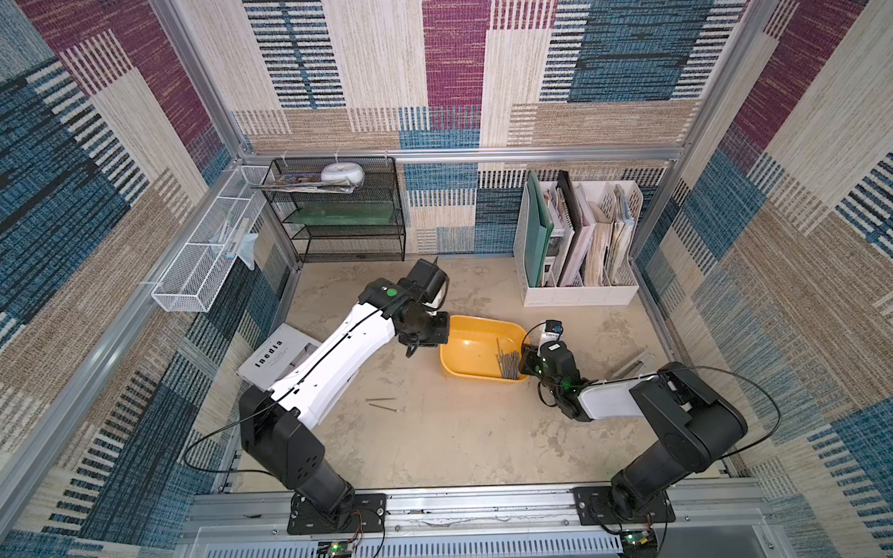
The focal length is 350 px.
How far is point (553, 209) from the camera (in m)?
0.999
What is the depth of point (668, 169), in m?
1.013
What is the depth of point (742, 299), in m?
0.804
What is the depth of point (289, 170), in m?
0.960
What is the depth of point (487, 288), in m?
1.130
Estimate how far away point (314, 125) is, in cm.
90.0
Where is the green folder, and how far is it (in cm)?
(540, 224), 86.3 cm
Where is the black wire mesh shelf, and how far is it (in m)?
(331, 209), 1.077 m
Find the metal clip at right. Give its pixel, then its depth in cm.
(643, 363), 94.4 cm
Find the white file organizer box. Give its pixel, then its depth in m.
(576, 242), 0.905 m
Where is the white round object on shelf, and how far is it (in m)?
(343, 171), 0.901 m
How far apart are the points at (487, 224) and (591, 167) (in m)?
0.352
